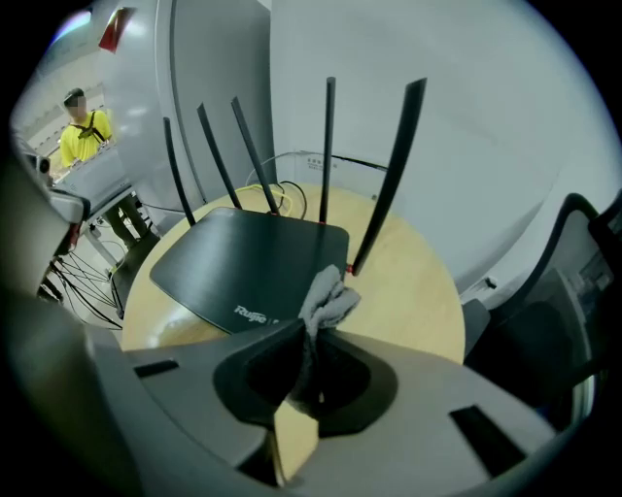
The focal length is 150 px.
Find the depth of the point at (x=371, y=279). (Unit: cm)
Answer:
20.3 cm
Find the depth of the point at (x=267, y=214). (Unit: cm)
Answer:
23.0 cm
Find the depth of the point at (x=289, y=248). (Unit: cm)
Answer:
18.0 cm
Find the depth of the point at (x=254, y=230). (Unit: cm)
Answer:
20.1 cm
